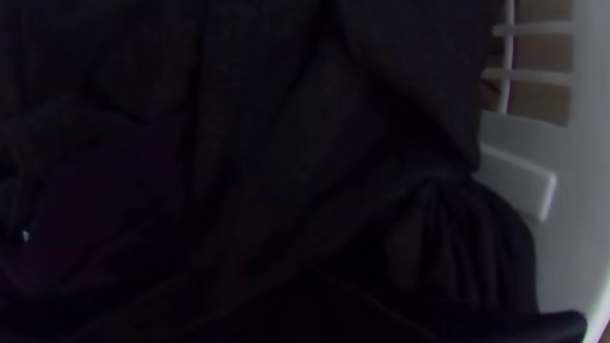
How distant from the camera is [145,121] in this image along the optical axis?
8.9 cm

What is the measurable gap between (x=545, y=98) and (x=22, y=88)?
0.18 metres

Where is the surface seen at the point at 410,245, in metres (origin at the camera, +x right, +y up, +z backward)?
(0.032, -0.021, -0.103)

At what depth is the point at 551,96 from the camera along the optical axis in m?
0.12

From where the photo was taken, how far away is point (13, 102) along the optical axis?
82 mm

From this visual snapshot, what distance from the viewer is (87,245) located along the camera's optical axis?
0.283ft

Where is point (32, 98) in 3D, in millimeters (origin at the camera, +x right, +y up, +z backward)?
(-80, 23, -84)

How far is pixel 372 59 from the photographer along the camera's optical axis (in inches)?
3.60

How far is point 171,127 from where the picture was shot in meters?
0.09

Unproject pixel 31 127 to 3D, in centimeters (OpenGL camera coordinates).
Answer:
(-7.6, 1.3, -8.0)

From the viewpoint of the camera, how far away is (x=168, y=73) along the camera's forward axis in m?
0.09

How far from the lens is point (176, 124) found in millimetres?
91

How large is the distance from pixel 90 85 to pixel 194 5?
0.04 m

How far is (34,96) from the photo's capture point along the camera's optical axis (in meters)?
0.08
